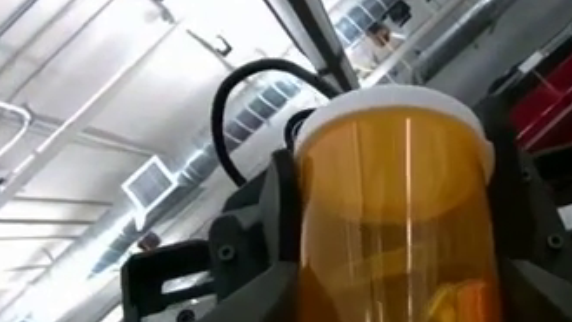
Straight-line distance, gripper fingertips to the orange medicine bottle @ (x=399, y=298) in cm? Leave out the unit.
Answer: 1.4
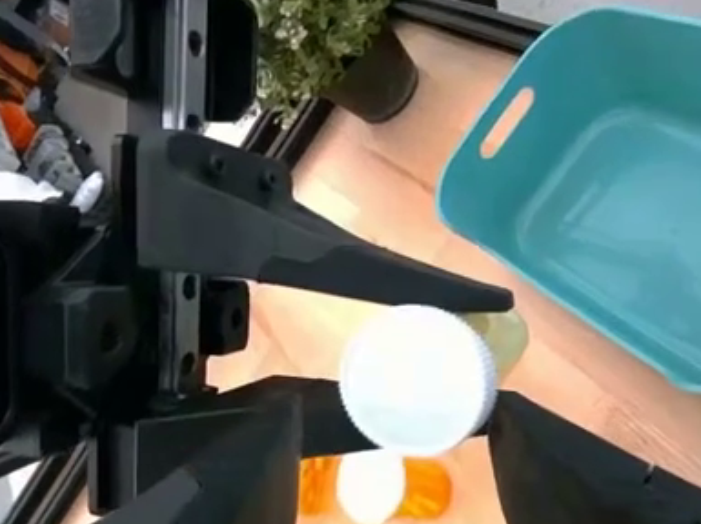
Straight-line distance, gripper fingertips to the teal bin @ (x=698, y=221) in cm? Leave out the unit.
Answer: 29.4
